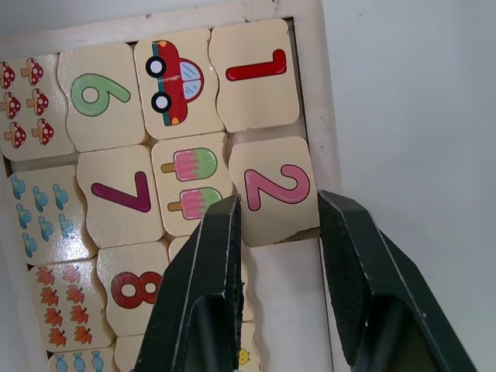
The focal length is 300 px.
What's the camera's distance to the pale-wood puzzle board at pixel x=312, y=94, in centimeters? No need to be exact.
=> 10 centimeters
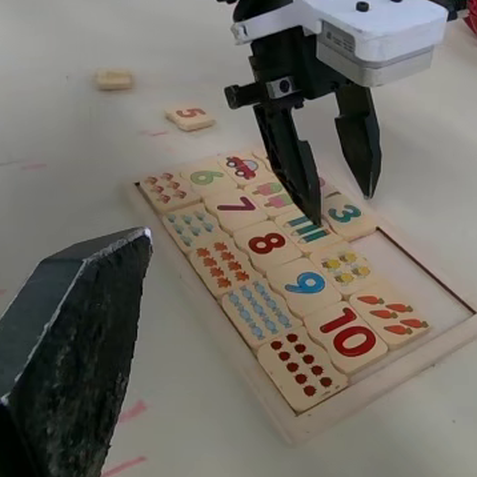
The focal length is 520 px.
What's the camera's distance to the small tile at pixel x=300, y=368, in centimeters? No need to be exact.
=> 23 centimeters
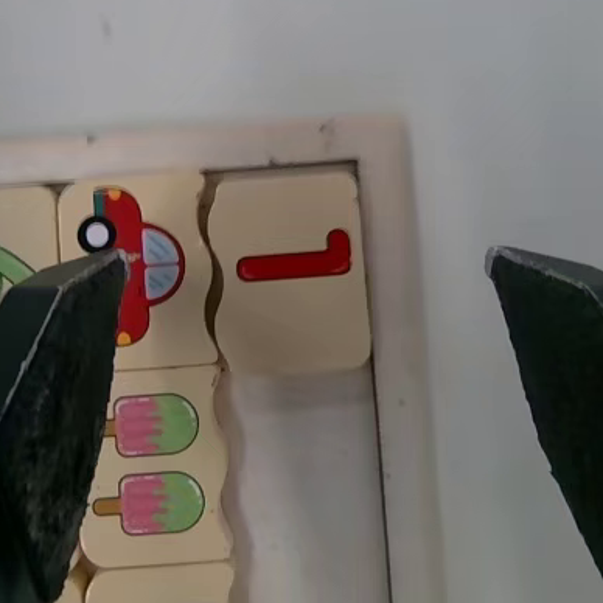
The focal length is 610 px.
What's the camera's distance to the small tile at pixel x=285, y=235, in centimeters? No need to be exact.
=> 11 centimeters
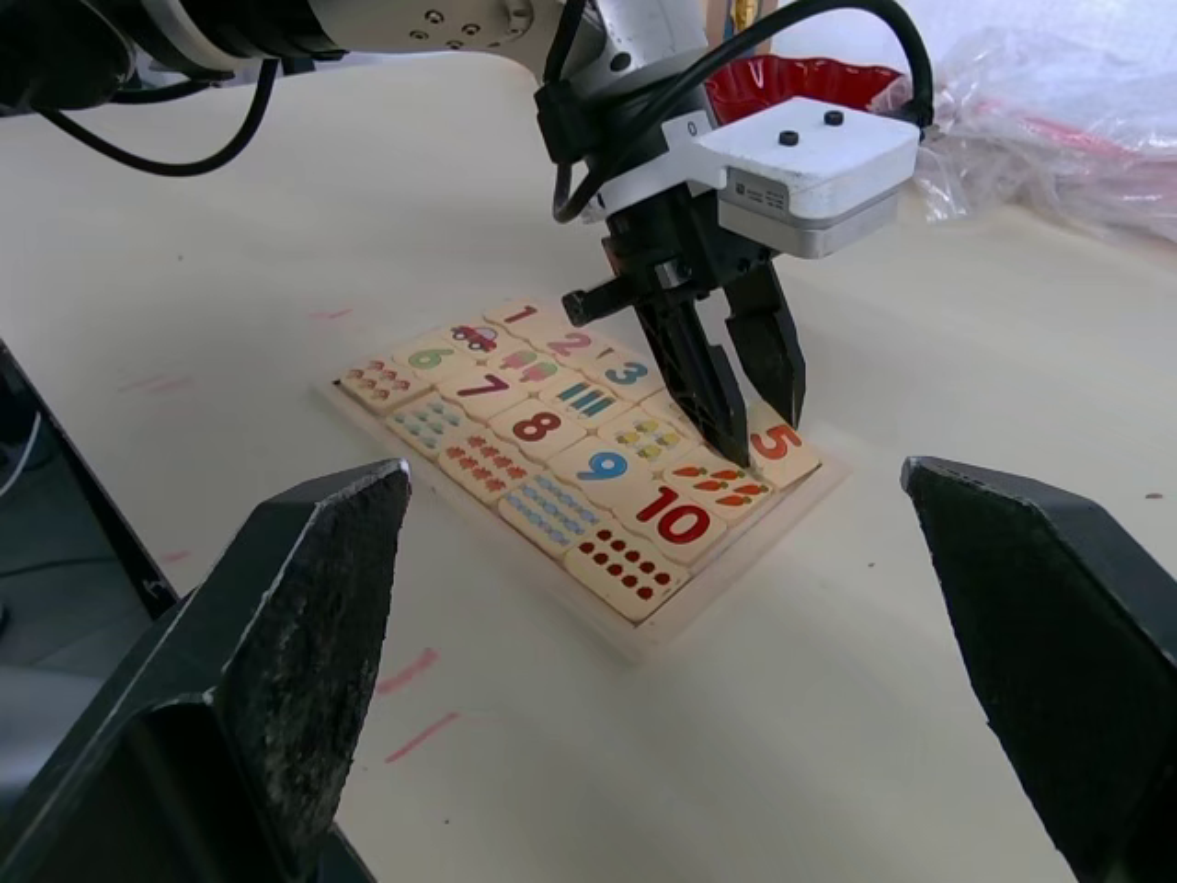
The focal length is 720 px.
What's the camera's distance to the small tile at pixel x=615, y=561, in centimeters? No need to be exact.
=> 25 centimeters
